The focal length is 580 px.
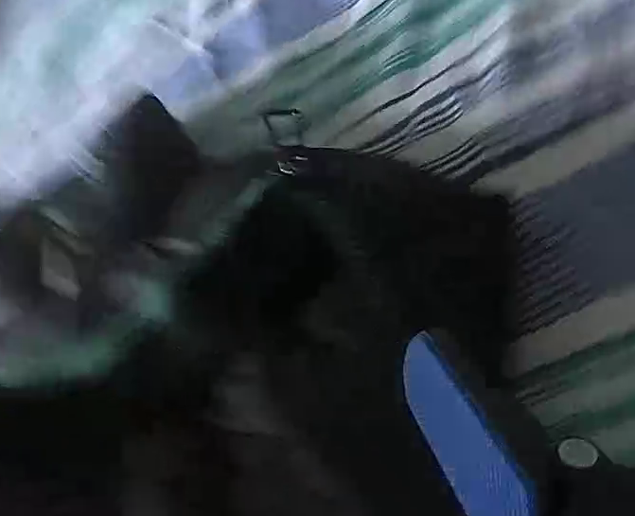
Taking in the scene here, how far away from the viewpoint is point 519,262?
0.682 ft

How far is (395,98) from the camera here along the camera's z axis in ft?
0.858

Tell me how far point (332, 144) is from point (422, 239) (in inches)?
3.61

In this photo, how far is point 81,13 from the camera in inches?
19.39

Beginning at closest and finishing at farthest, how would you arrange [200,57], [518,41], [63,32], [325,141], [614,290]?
[614,290] < [518,41] < [325,141] < [200,57] < [63,32]

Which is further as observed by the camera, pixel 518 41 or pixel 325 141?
pixel 325 141

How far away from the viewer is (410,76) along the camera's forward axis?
259 mm

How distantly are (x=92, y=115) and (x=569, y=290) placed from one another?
37.5 cm

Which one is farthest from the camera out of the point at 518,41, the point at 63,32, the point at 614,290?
the point at 63,32

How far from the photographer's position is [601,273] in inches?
7.39

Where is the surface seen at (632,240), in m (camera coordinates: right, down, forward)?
(0.112, -0.001, 0.183)

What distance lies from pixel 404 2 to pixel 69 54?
35.3cm

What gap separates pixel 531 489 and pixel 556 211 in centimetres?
15.1

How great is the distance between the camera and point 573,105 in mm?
208

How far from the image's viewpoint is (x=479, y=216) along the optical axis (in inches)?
8.40

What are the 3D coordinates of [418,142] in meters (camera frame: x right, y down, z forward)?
(0.045, -0.049, 0.248)

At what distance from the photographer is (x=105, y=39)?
17.70 inches

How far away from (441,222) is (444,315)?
34mm

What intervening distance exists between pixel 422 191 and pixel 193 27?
0.815 feet

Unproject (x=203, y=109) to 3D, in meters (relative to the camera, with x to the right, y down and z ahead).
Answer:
(-0.069, -0.091, 0.340)

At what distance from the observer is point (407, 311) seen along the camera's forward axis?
0.643ft

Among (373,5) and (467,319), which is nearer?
(467,319)
